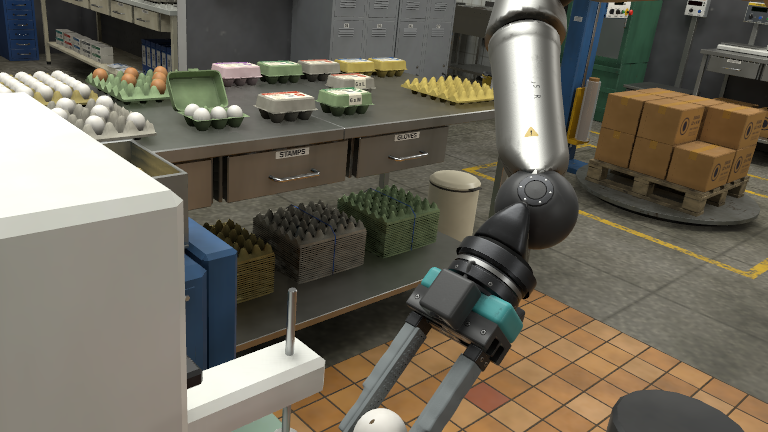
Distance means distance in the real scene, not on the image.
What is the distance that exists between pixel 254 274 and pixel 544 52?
5.408ft

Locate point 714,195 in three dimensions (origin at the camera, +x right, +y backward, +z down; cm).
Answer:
(201.6, -396.0, -12.5)

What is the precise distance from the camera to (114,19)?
21.706ft

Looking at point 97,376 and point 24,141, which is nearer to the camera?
point 97,376

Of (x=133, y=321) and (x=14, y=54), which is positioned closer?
(x=133, y=321)

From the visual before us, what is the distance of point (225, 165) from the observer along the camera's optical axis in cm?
165.7

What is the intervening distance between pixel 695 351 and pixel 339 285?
1440mm

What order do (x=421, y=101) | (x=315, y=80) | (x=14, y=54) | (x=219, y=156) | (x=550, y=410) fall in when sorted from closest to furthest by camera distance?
(x=219, y=156), (x=550, y=410), (x=421, y=101), (x=315, y=80), (x=14, y=54)

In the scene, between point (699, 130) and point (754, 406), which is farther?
point (699, 130)

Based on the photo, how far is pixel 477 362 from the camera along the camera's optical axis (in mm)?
485

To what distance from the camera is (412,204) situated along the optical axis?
2.63 metres

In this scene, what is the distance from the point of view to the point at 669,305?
2914 millimetres

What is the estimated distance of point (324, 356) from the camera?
7.518 ft

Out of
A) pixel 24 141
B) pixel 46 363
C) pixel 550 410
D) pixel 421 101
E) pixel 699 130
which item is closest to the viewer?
pixel 46 363

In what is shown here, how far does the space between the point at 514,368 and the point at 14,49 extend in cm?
639.3

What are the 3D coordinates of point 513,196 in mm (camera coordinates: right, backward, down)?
(105, -527, -16)

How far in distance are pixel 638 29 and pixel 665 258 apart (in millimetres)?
3618

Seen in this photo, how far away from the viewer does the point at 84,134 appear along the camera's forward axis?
30.0 centimetres

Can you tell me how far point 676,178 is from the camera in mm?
3957

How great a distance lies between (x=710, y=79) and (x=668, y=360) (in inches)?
183.98

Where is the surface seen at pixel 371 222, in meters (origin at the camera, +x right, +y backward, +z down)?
(-0.049, -2.525, 0.025)

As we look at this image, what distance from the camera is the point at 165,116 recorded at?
5.865ft

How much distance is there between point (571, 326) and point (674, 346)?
0.40 meters
